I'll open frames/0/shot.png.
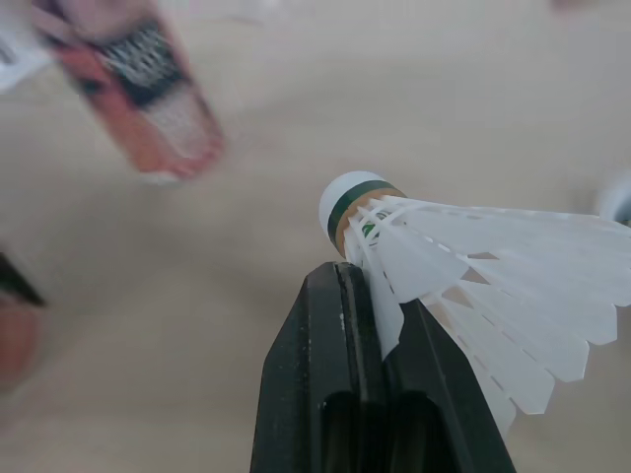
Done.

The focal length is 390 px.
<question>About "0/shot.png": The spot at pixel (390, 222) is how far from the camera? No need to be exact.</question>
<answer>about 9 centimeters</answer>
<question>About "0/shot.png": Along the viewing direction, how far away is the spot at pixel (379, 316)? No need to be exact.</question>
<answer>about 7 centimeters</answer>
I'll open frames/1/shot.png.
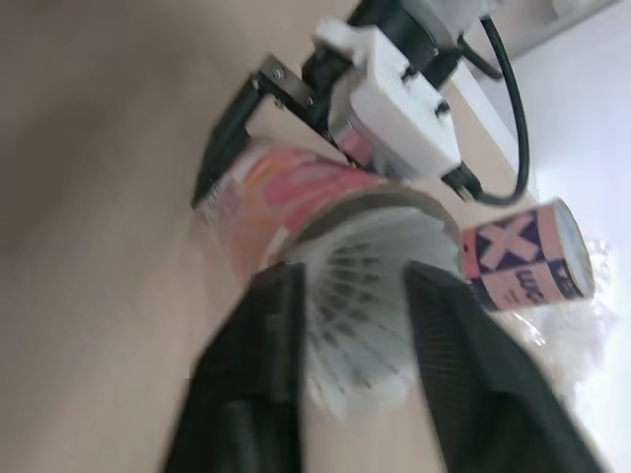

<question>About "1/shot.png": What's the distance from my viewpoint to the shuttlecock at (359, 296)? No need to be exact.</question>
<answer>about 12 centimeters</answer>
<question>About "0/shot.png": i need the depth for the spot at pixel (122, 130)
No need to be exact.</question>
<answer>about 23 centimeters</answer>
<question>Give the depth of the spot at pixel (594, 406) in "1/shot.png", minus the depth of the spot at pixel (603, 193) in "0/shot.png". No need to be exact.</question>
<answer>35 centimeters</answer>
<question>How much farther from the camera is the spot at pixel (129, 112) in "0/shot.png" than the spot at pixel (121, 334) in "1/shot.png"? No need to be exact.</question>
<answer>4 centimeters</answer>
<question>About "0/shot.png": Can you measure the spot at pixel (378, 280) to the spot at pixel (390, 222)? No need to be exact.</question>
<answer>about 2 centimeters</answer>
